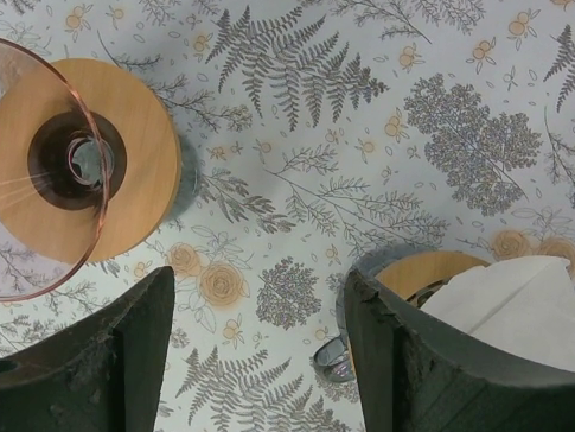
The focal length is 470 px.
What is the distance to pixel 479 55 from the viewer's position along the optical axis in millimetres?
400

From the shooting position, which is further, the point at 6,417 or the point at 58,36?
the point at 58,36

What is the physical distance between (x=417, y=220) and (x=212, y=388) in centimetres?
23.6

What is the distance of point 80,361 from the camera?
0.077 meters

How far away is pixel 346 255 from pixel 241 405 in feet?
0.542

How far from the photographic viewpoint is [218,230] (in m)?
0.410

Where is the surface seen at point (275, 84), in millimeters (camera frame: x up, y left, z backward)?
(113, 11, -405)

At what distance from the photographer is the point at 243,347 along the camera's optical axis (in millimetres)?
412

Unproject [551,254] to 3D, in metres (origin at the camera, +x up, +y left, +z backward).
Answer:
(-0.033, -0.225, -0.404)

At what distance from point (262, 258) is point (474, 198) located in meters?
0.189

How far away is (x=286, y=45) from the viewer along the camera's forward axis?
0.404m

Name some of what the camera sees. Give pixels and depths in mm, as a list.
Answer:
- white filter (516, 312): 232 mm

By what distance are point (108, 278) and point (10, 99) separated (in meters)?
0.198

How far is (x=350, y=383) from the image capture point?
411mm

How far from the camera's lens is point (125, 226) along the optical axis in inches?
10.57

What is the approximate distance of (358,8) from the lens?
0.402 metres

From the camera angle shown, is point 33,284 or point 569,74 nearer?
point 33,284

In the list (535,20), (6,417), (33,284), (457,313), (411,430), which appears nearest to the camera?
(6,417)
